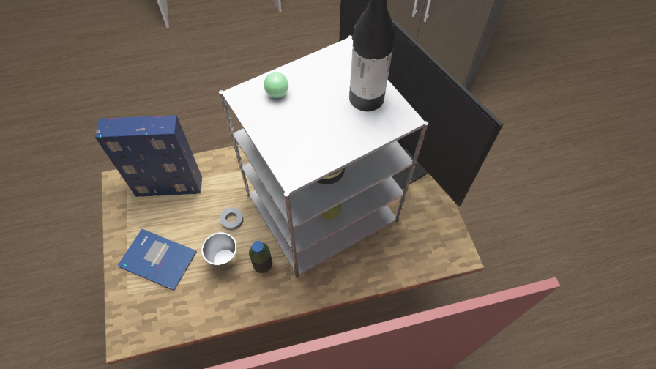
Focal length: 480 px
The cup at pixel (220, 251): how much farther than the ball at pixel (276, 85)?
1.1 ft.
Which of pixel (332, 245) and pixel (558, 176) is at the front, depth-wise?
Pixel (332, 245) is closest.
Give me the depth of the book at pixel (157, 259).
Somewhere near 4.3 ft.
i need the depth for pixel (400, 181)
Roughly 4.8 ft.
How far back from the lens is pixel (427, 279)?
About 4.3 ft.
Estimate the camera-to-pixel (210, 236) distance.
Approximately 4.2 ft.
